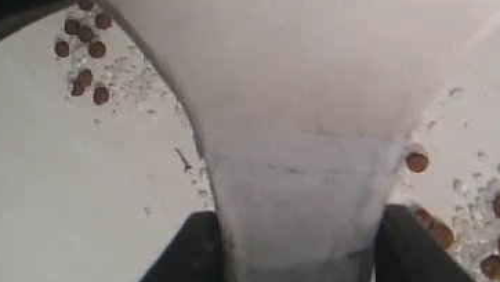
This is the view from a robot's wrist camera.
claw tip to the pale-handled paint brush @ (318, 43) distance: 0.047 m
